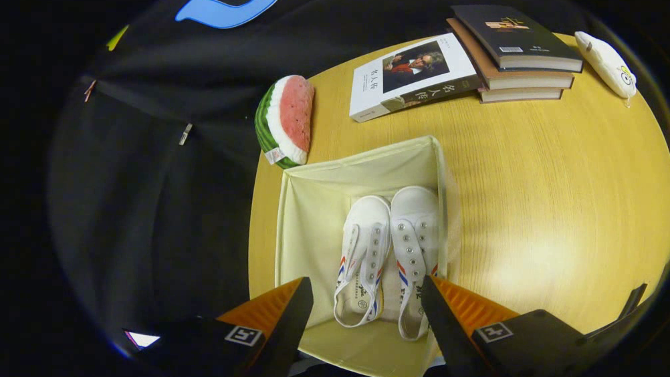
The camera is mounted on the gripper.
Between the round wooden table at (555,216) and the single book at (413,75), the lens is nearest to the round wooden table.
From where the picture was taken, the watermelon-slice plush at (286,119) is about 484 millimetres away.
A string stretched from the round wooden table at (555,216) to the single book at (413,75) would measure 363 millimetres.
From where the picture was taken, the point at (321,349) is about 209 millimetres away.
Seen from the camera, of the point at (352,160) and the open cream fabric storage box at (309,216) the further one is the open cream fabric storage box at (309,216).
